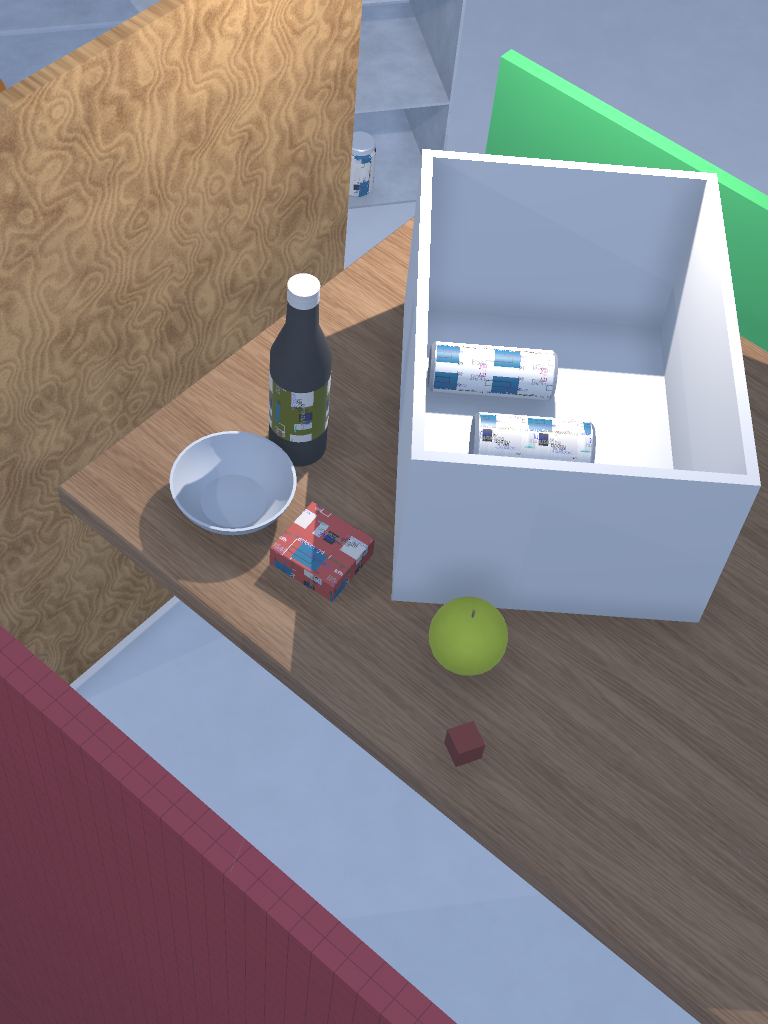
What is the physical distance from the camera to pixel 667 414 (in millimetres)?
1595

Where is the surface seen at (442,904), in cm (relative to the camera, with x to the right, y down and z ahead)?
(8.1, 54.5, 205.6)

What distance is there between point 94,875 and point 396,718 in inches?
19.58

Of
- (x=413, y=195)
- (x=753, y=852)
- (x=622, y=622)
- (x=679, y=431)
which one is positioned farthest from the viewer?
(x=413, y=195)

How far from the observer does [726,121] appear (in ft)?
10.238

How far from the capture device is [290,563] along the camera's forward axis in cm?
142.2

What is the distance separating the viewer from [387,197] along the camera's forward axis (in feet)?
9.503

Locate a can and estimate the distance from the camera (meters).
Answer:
[492,370], 1.552 meters

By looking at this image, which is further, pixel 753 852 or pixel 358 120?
pixel 358 120

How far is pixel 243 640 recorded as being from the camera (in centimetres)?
140.2

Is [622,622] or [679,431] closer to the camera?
[622,622]

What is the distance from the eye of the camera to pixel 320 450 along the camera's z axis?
1518mm

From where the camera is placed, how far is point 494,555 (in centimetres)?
136.5

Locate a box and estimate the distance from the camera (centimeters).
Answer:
(321, 551), 142.6 centimeters

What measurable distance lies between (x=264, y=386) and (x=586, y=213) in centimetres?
38.3

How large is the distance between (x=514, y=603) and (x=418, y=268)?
0.332 metres

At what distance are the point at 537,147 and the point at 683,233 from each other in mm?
287

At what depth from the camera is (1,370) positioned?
1.643m

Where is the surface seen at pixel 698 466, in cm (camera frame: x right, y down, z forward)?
(30.7, -4.4, 144.5)
